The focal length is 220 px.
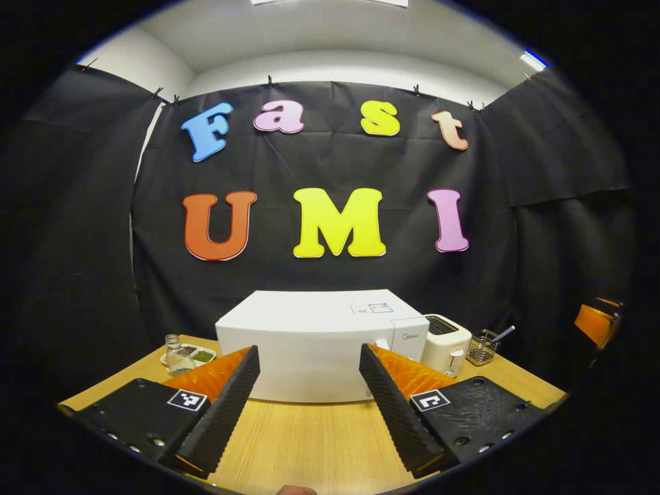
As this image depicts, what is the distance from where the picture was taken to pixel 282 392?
1.140ft

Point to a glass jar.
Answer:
(177, 354)

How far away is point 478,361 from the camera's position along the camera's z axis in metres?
0.443

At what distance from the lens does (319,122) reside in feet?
2.642

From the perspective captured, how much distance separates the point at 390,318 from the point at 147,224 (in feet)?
3.012

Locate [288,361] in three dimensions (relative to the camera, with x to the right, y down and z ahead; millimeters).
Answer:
(-71, 230, 339)

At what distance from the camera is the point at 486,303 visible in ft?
2.532

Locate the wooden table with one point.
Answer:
[317, 440]

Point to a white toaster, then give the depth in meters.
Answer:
(444,344), 0.391 meters

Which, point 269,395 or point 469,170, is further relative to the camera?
point 469,170

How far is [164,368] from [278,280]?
52.0cm

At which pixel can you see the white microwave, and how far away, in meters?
(317, 336), 0.339 meters

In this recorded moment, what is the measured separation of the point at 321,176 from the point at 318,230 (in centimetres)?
24.3

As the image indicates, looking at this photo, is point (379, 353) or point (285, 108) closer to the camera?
point (379, 353)

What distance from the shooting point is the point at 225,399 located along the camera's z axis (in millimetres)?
67

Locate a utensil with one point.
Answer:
(482,346)

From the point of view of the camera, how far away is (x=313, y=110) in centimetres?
79.9

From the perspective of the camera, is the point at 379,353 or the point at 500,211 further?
the point at 500,211

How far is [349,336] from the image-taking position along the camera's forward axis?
341mm

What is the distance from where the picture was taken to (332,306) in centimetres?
47.0

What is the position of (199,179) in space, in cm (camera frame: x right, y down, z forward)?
(-52.2, -31.7, 73.3)

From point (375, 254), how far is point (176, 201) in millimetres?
813
